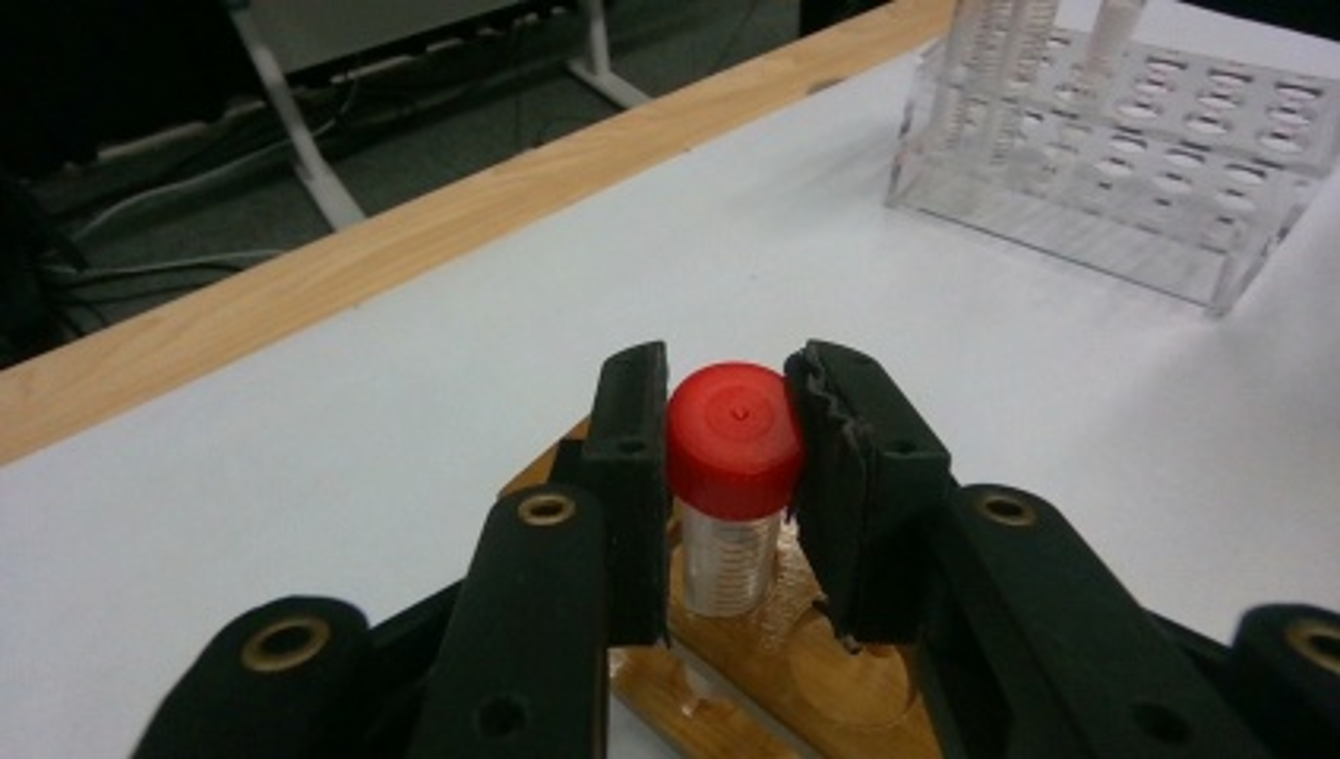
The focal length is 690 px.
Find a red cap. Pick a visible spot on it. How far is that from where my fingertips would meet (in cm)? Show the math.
Where the fingertips would meet: at (728, 426), depth ≈ 11.4 cm
Red cap: at (737, 456), depth ≈ 8.4 cm
Forward = object depth − fingertip depth = 8.4 − 11.4 = -3.0 cm
Right of the fingertips ≈ -0.1 cm
Down from the fingertips ≈ 0.2 cm
Distance = √(forward² + right² + down²) = √((-3.0)² + (-0.1)² + 0.2²) = 3.0 cm
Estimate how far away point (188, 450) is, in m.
0.27
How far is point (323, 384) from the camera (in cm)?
28.7
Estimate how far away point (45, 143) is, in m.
1.59
